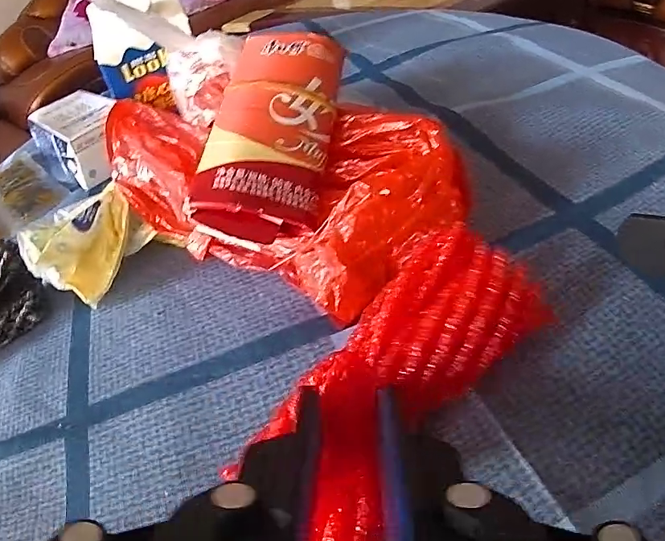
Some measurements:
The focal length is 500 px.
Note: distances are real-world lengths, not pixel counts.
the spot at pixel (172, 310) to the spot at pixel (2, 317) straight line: 9.5 centimeters
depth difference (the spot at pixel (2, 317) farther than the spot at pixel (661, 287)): 5.9 centimeters
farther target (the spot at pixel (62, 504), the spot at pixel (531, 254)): the spot at pixel (531, 254)
